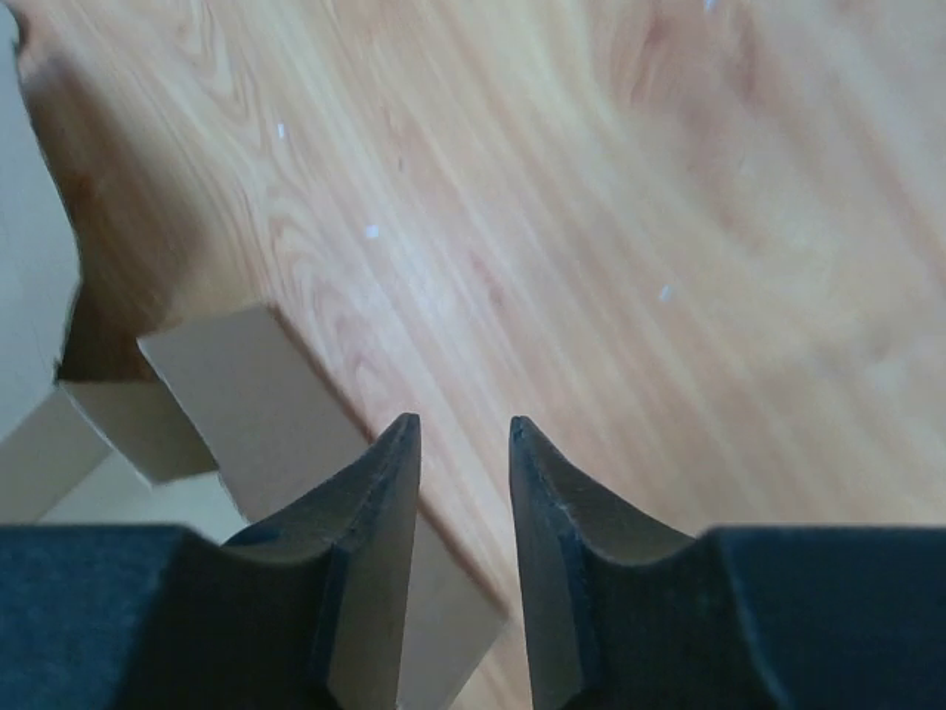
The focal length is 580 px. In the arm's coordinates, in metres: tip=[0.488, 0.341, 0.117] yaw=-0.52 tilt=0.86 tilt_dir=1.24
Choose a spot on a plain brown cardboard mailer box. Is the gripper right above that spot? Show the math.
Plain brown cardboard mailer box: at (93, 451)
Where the gripper would land: (501, 393)
Error right in the image ~ -0.206 m
Error up in the image ~ -0.034 m
Image right, in the arm's axes = (cos(yaw), sin(yaw)) = (cos(-0.52), sin(-0.52)) = (0.868, -0.497)
Image up, in the arm's axes = (-sin(yaw), cos(yaw)) = (0.497, 0.868)
Move = error right * image right + error up * image up = -0.206 * (0.868, -0.497) + (-0.034) * (0.497, 0.868) = (-0.196, 0.073) m
Target = tip + move = (0.488, 0.341) + (-0.196, 0.073) = (0.292, 0.414) m
Distance to move = sqrt((-0.196)**2 + 0.073**2) = 0.209 m
Lined up (within 0.02 m)? 0.209 >= 0.02, so no
